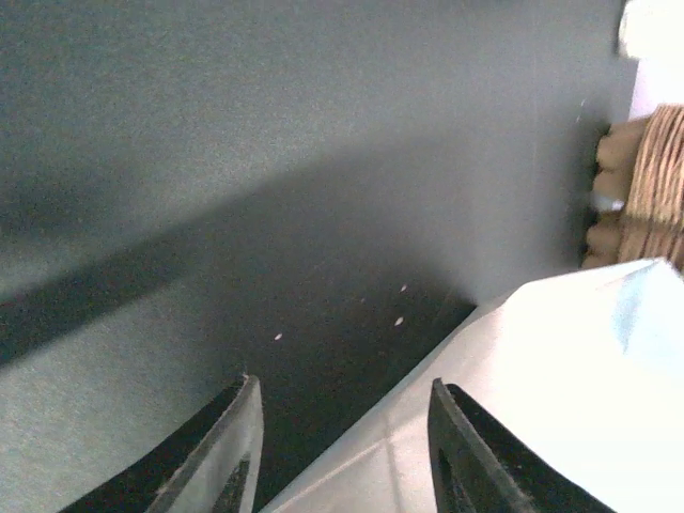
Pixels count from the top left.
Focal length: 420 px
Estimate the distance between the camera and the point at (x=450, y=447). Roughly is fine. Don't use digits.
Eight centimetres
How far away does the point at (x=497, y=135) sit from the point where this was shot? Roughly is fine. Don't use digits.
Twenty-five centimetres
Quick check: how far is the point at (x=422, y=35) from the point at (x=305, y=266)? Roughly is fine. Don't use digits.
Eleven centimetres
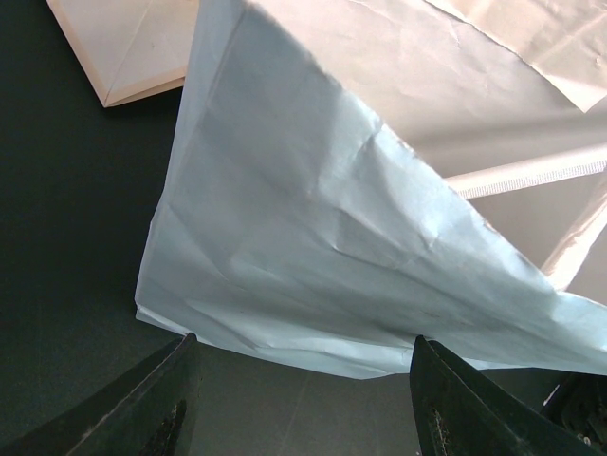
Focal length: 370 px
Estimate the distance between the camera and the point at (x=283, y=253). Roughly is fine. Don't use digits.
Eight centimetres
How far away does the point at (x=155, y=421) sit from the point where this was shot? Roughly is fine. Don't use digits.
Seven centimetres
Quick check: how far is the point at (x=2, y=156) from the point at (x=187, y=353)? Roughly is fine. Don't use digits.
Twenty-eight centimetres
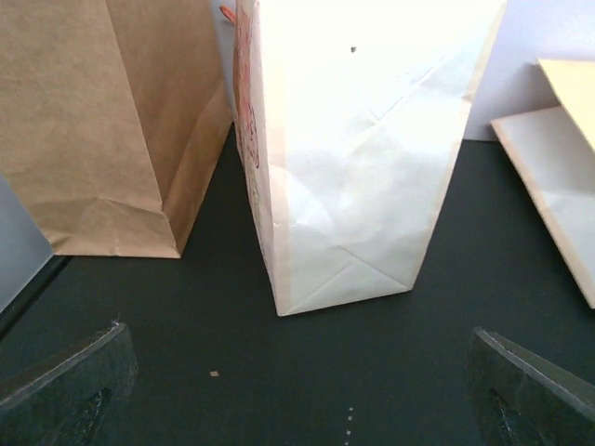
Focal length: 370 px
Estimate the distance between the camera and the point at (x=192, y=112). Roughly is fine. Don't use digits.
Thirty-five centimetres
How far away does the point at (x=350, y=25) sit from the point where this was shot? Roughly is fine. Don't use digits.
Fifteen centimetres
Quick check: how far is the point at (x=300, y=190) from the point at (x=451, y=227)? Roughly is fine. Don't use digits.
Twenty-one centimetres
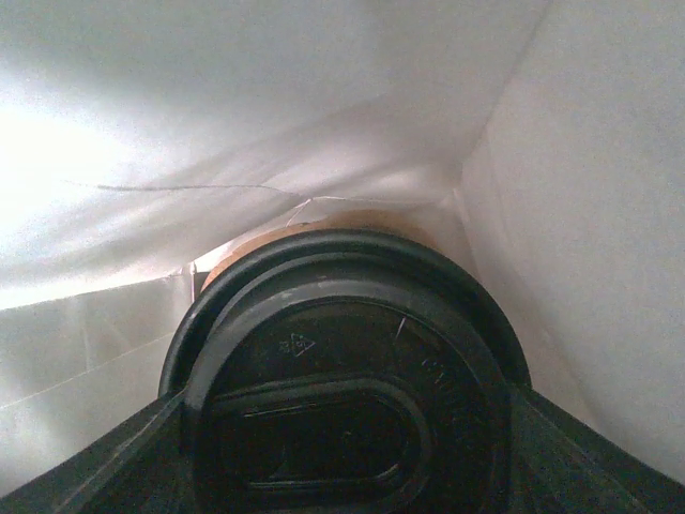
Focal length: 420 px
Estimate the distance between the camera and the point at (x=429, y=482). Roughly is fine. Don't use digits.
Nine centimetres
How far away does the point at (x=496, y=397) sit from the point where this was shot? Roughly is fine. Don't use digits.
Nine centimetres
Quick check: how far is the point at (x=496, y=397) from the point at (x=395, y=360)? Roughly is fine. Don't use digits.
Two centimetres
